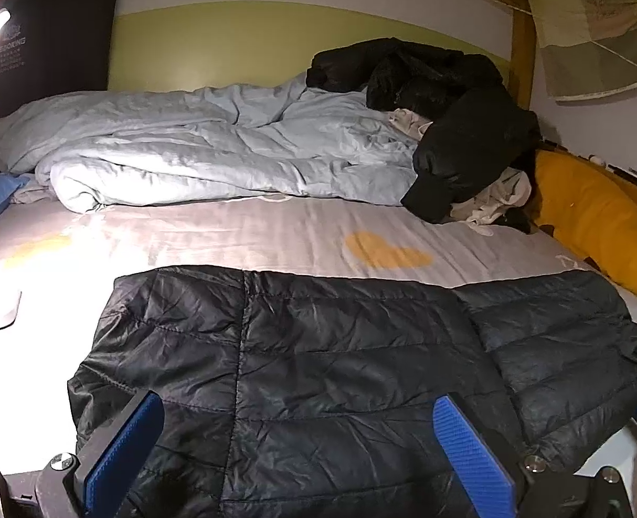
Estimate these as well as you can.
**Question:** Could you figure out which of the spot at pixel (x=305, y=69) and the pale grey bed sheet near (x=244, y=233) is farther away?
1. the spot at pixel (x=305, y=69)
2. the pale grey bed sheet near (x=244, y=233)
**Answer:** 1

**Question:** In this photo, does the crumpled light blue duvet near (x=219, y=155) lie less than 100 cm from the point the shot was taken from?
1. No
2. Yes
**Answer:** 2

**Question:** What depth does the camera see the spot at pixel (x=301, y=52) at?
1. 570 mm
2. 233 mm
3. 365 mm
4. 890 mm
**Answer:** 4

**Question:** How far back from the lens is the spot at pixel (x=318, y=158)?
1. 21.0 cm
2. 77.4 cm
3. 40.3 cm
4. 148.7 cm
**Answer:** 2

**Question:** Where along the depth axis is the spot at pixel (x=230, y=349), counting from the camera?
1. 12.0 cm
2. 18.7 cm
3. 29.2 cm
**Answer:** 2

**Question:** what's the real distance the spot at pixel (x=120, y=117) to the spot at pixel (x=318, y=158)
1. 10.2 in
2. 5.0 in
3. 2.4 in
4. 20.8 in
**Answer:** 4

